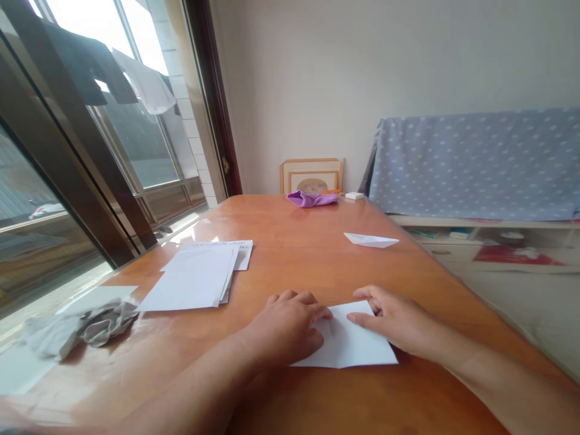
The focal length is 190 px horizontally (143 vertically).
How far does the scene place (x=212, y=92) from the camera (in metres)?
1.116

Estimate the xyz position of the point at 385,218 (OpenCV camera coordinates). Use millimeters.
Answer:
(375, 7, 793)

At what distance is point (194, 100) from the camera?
1.109 m

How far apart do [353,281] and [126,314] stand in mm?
446

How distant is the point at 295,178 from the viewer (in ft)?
5.102

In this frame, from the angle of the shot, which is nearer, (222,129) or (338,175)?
(222,129)

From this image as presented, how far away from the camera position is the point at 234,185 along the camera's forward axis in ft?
4.729

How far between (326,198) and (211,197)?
0.959m

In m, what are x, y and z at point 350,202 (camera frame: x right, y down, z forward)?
(0.318, -0.107, 1.052)

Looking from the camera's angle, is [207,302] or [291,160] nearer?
[207,302]

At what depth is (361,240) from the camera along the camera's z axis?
569 millimetres

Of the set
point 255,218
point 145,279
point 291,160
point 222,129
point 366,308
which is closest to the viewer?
point 366,308

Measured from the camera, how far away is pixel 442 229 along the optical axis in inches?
58.08

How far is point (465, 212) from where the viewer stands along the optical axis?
1.440m

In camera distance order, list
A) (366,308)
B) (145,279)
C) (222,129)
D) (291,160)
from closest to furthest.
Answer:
(366,308) → (145,279) → (222,129) → (291,160)

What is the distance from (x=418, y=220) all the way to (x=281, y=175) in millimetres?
1092

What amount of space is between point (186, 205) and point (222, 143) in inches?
100.32

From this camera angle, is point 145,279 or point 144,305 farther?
point 145,279

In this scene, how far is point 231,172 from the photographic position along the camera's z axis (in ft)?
4.481

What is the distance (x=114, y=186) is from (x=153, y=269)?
1.204ft

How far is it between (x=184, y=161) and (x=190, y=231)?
1510 millimetres

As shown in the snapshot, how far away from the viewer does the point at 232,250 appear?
517 millimetres

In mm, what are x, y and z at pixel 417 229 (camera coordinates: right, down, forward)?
(964, 126, 1527)
